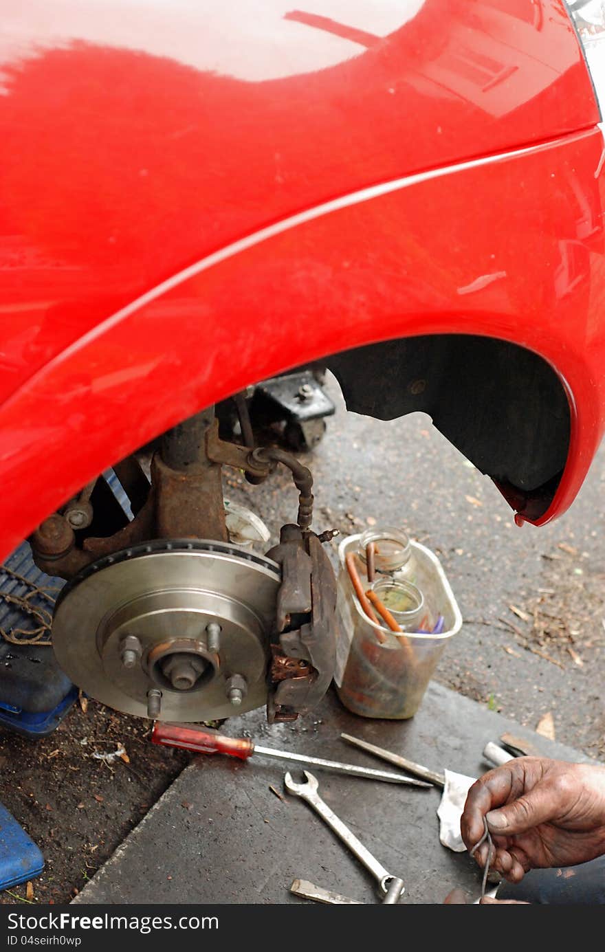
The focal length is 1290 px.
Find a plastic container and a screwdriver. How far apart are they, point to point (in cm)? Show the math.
Plastic container: at (388, 653), depth ≈ 147.9 cm
Screwdriver: at (249, 749), depth ≈ 143.8 cm
Offset in the image plane ≈ 18.7 cm
Depth offset = 147.9 − 143.8 = 4.1 cm
Straight-line distance = √(offset in the image plane² + depth offset²) = √(18.7² + 4.1²) = 19.1 cm
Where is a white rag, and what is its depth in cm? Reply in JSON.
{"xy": [452, 809], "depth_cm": 143.6}
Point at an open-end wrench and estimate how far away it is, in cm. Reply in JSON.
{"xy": [346, 835], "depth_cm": 138.9}
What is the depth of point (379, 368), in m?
1.20
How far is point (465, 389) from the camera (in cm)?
123.0
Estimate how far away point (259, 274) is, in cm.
92.6
